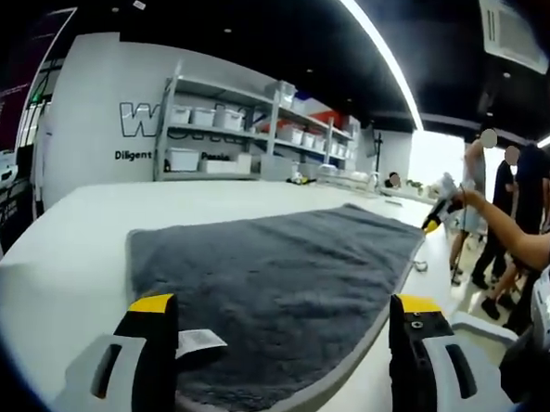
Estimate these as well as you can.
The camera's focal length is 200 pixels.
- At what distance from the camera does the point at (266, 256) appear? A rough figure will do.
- 27 cm
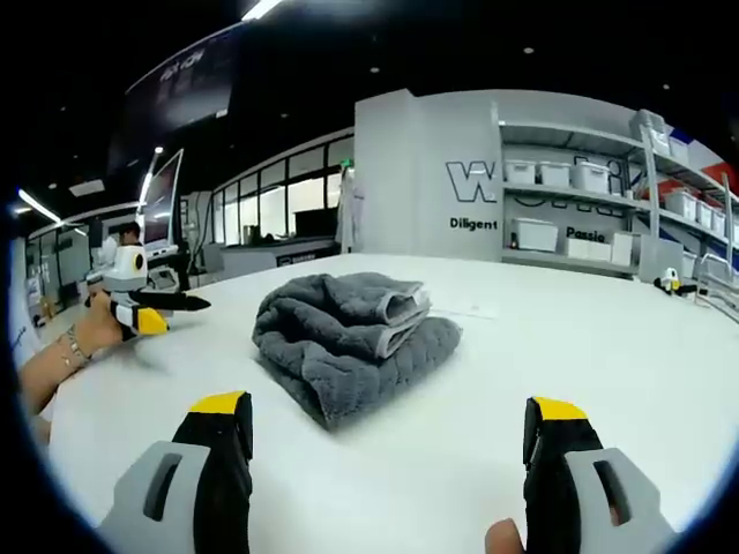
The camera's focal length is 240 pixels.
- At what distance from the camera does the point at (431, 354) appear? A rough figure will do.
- 22 cm
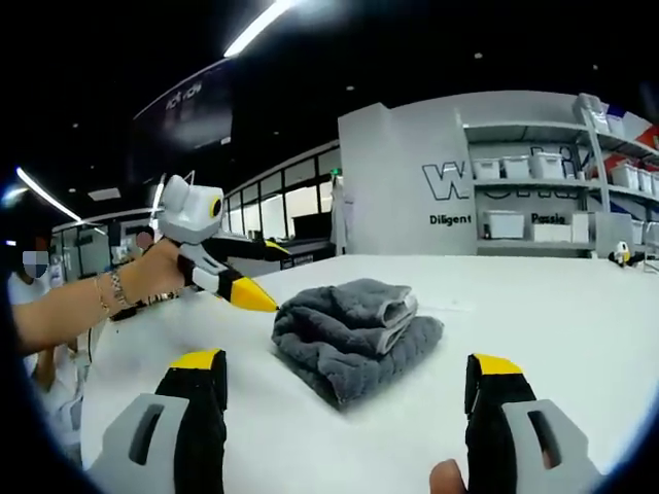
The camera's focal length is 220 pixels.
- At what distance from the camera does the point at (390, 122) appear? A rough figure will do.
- 252 cm
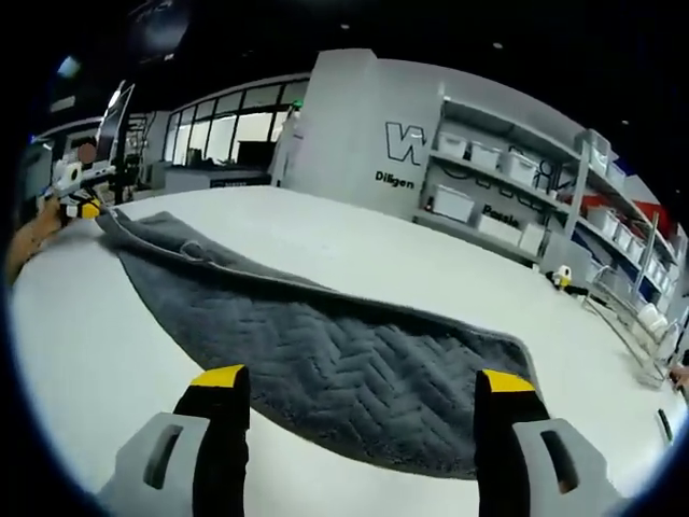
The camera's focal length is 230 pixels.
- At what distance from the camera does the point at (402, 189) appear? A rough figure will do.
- 248 cm
